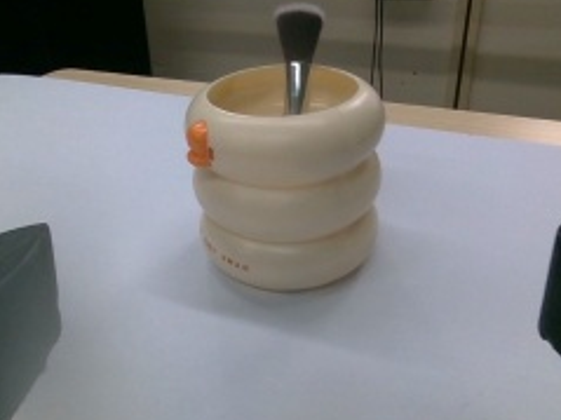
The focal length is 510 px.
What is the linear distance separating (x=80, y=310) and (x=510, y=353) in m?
0.214

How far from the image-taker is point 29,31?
54.00 inches

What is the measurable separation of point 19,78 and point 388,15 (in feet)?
3.659

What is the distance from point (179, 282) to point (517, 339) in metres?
0.173

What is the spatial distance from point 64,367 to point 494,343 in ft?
0.660

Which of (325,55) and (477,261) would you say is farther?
(325,55)

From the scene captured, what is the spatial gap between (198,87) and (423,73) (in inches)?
41.43

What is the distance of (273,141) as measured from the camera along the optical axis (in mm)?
226

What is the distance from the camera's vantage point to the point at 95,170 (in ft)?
1.349

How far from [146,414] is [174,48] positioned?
1.738 m

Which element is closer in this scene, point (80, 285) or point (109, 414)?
point (109, 414)

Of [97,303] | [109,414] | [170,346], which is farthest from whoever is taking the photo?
[97,303]

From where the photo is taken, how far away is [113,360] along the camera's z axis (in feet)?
0.786

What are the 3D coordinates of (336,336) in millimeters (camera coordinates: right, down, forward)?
(27, 61, 248)

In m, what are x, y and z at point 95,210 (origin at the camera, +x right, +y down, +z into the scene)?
(-0.132, 0.000, 0.357)

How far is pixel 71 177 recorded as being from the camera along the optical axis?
40.2cm

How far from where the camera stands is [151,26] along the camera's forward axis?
1.781 metres

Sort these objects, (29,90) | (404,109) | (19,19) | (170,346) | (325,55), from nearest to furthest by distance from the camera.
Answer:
(170,346) → (404,109) → (29,90) → (19,19) → (325,55)

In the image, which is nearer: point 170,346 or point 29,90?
point 170,346

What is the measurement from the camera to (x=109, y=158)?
1.400 feet

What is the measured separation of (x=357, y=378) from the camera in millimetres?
226

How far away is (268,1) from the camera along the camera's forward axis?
157.1 cm

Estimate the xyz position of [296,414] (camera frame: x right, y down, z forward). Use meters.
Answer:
(0.007, 0.085, 0.212)
